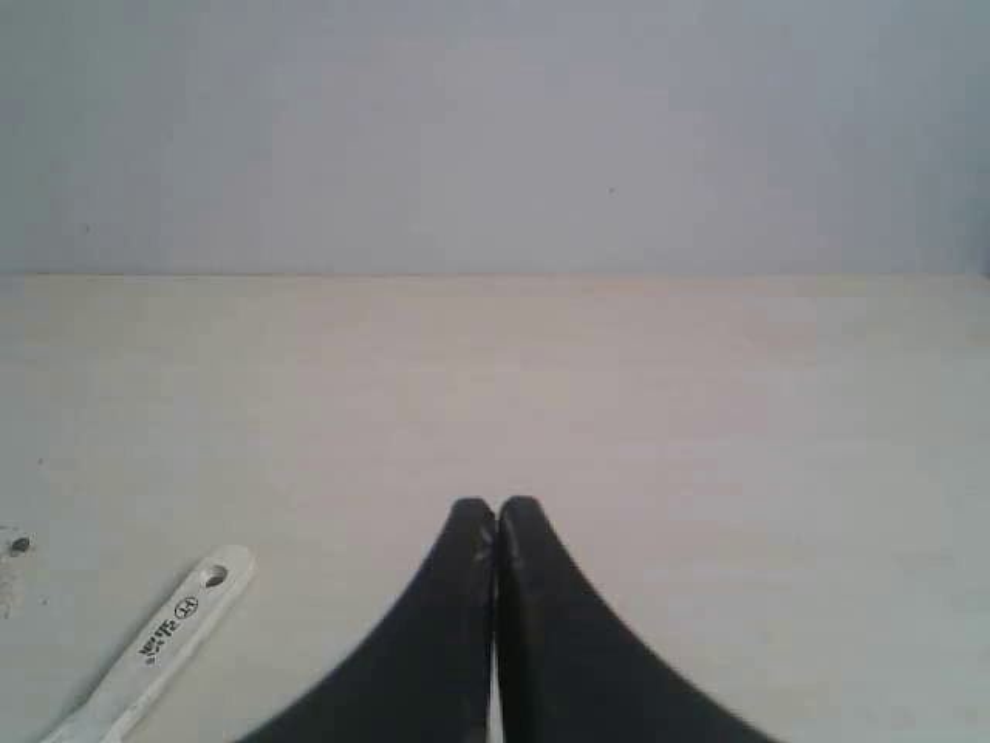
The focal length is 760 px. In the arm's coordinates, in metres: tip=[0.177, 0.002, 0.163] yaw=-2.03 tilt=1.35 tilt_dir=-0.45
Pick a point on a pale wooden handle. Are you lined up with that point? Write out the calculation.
Pale wooden handle: pixel (170, 638)
Going straight down, the gripper lands: below the image
Error right in the image ≈ -0.138 m
Error up in the image ≈ 0.123 m
Image right, in the arm's axes = (cos(yaw), sin(yaw)) = (cos(-2.03), sin(-2.03)) = (-0.443, -0.896)
Image up, in the arm's axes = (-sin(yaw), cos(yaw)) = (0.896, -0.443)
Move = error right * image right + error up * image up = -0.138 * (-0.443, -0.896) + 0.123 * (0.896, -0.443) = (0.171, 0.069) m
Goal = tip + move = (0.177, 0.002) + (0.171, 0.069) = (0.348, 0.071) m
Distance to move = sqrt(0.171^2 + 0.069^2) = 0.184 m
Lined up (within 0.02 m)? 0.184 >= 0.02, so no
